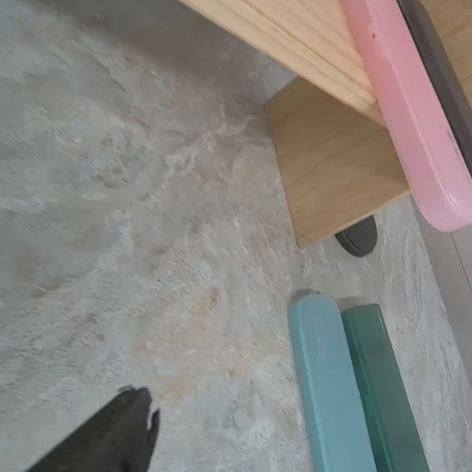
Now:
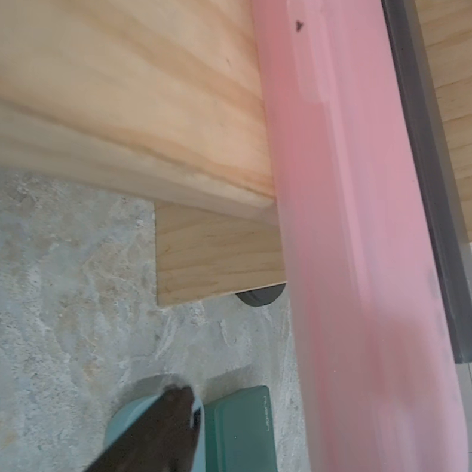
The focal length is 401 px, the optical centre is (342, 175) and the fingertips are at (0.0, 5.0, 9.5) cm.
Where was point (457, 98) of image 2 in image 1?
[466, 64]
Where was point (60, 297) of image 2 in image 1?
[249, 236]
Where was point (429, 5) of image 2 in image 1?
[439, 12]
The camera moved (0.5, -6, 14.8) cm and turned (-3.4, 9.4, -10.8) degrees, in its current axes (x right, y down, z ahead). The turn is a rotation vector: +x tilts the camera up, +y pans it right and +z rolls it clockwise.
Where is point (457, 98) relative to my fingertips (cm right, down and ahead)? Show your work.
In image 1: (466, 64)
Lens distortion: small
Without the rotation = (466, 64) rotated by (3.4, -9.4, 10.8) degrees = (419, 62)
Shift in x = 419 - 457 = -38 px
Pixels from centre = 419 - 342 = 77 px
Depth = (focal length * move right - pixels from centre * move ahead) / shift = (401 * 0.5 - 77 * 14.8) / (-38) = (200.5 - 1139.6) / (-38) = -939.1 / (-38) = 24.7 cm
Right of the camera: about 7.1 cm
Down from the camera: about -4.4 cm
From the fingertips = (right, down, depth) - fingertips = (7.1, -4.4, 24.7) - (0.0, 5.0, 9.5) = (7.1, -9.4, 15.2) cm
Between the fingers? no
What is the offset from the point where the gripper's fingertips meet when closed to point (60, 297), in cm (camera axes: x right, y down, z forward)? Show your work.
In image 1: (249, 236)
Lens distortion: small
Without the rotation = (249, 236) rotated by (3.4, -9.4, 10.8) degrees = (169, 189)
Shift in x = 169 - 60 = 109 px
Pixels from centre = 169 - 342 = -173 px
Depth = (focal length * move right - pixels from centre * move ahead) / shift = (401 * 0.5 - (-173) * 14.8) / 109 = (200.5 - (-2560.4)) / 109 = 2760.9 / 109 = 25.3 cm
Right of the camera: about -17.8 cm
Down from the camera: about 7.2 cm
From the fingertips = (right, down, depth) - fingertips = (-17.8, 7.2, 25.3) - (0.0, 5.0, 9.5) = (-17.8, 2.2, 15.8) cm
Between the fingers? no
